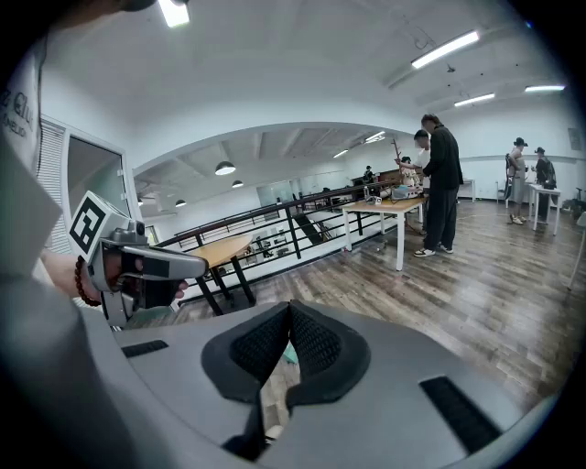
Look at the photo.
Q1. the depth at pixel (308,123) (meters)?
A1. 1.894 m

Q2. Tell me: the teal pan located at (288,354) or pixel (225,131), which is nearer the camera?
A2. the teal pan located at (288,354)

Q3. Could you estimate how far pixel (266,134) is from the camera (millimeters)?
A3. 4579 mm

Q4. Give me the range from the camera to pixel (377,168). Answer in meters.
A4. 5.563 m

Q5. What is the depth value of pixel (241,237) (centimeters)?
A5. 159.4 cm

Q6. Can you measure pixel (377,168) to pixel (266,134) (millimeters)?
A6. 5156 mm

